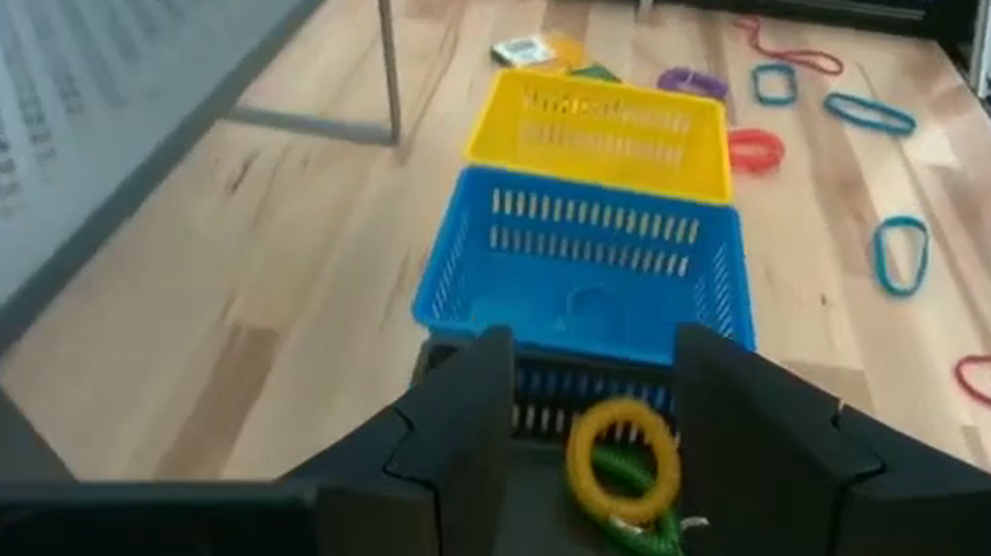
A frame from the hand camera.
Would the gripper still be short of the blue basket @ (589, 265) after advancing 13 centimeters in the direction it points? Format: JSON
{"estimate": true}

